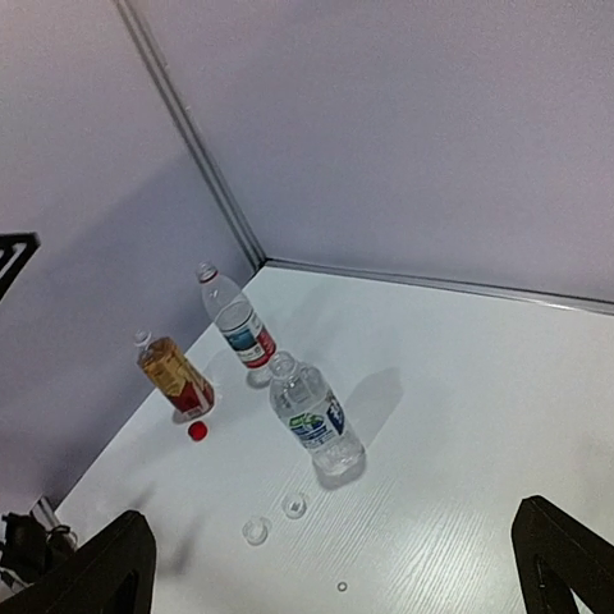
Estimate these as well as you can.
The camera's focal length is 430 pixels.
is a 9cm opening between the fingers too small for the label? no
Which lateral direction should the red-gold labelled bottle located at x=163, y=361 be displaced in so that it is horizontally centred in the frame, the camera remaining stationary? right
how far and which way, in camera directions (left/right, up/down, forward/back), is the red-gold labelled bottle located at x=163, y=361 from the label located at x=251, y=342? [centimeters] left 14.0cm, down 3.0cm, back 2.7cm
